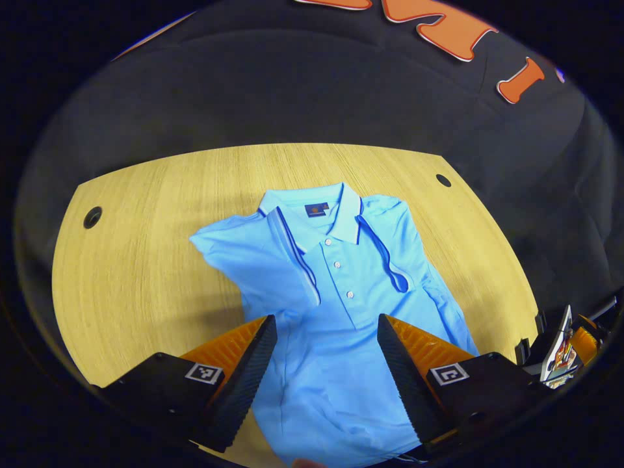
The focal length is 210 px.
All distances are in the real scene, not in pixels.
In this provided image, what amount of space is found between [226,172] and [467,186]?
689mm

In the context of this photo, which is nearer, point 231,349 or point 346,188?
point 231,349

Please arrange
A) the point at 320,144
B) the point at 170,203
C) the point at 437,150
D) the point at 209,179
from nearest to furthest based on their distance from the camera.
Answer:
the point at 170,203
the point at 209,179
the point at 320,144
the point at 437,150

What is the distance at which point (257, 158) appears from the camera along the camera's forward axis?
389 mm

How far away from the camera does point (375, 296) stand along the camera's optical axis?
0.878 ft

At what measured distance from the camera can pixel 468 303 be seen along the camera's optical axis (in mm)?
284

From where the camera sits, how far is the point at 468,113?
1.134ft

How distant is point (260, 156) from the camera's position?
39.4cm

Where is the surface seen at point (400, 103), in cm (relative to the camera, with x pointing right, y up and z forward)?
(18.2, 32.2, 33.1)

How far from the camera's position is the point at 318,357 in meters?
0.207

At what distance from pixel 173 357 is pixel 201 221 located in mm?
253

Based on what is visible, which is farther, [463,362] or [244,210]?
[244,210]

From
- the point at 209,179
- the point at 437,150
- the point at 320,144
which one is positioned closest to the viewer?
the point at 209,179

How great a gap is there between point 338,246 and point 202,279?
19.8 centimetres

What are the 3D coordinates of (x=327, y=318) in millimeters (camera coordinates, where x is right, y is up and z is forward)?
(18, -119, 239)

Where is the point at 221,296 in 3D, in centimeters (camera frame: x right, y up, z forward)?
(-11.4, -8.7, 23.3)

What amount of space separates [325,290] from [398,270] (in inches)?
4.54

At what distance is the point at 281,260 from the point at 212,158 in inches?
11.54

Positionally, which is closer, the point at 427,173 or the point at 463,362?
the point at 463,362

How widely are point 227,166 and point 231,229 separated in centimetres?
17.8

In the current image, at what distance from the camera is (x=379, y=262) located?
0.301 meters

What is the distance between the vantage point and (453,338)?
235 millimetres

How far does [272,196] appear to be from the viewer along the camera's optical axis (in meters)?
0.322
